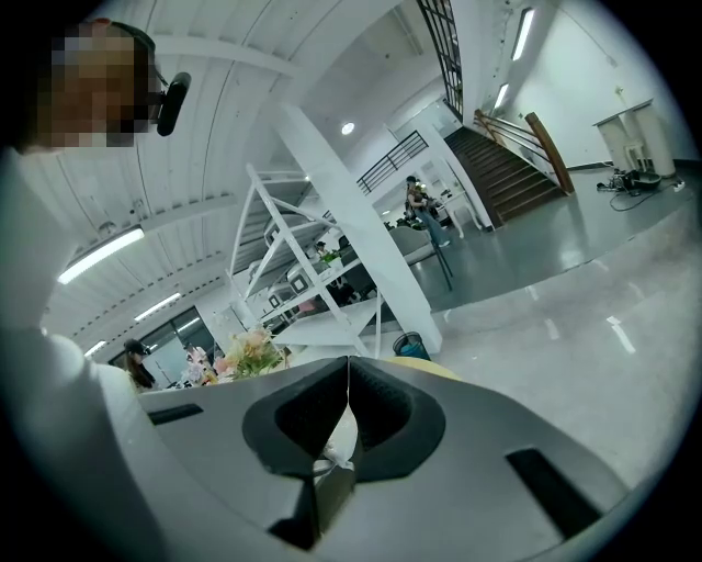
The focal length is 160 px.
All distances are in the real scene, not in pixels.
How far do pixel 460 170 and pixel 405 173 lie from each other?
12.501 feet

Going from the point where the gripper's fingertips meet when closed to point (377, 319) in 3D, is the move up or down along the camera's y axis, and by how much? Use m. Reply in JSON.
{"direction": "down", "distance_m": 0.277}

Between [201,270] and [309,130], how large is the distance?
369.8 cm

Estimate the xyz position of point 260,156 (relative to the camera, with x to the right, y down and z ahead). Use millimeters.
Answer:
(-1093, -1454, 1580)

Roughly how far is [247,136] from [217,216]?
149.1cm

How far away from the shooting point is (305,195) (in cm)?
152.9

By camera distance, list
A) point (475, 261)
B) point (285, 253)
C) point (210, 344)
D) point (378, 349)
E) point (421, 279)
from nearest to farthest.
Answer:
point (378, 349), point (285, 253), point (475, 261), point (421, 279), point (210, 344)

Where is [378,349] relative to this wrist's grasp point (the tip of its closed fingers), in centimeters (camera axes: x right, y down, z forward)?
(20.6, 47.3, 103.7)

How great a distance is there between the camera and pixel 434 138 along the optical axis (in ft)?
6.804

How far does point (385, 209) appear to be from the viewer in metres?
7.045

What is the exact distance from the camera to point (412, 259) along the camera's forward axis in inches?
62.74

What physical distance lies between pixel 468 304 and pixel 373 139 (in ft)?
23.185

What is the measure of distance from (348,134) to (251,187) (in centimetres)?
601.9

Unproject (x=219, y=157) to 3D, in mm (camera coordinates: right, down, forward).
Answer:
(-1496, -1364, 1333)

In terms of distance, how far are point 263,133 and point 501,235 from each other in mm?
3140

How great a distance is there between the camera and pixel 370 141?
17.927ft

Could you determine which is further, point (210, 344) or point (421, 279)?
point (210, 344)

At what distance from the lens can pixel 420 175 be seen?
5040 mm

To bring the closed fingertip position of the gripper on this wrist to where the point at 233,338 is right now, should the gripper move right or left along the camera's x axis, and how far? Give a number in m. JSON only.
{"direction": "left", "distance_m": 0.287}

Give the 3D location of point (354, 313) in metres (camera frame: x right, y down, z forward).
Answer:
(0.029, 0.331, 1.505)

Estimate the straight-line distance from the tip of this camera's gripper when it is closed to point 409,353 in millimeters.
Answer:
1247

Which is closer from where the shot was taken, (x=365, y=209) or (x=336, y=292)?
(x=365, y=209)

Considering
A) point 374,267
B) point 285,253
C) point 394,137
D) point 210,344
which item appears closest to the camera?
point 374,267

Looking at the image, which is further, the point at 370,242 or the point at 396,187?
the point at 396,187

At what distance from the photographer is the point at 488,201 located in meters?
1.932

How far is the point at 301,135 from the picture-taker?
1.091 metres

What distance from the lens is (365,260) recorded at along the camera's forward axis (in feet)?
4.199
